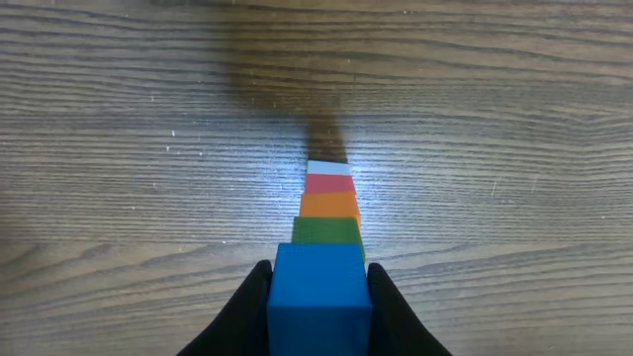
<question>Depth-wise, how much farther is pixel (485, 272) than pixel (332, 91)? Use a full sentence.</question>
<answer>Behind pixel (332, 91), at a greater camera distance, sits pixel (485, 272), by 1.8 in.</answer>
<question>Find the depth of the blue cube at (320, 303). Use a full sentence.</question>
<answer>The blue cube at (320, 303) is at a depth of 3.0 in.</answer>
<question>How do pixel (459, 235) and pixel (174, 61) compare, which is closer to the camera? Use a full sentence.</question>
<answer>Of pixel (459, 235) and pixel (174, 61), the camera is closer to pixel (174, 61).</answer>
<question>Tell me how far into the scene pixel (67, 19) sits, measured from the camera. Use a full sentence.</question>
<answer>The range from the camera to pixel (67, 19) is 7.0 in.</answer>
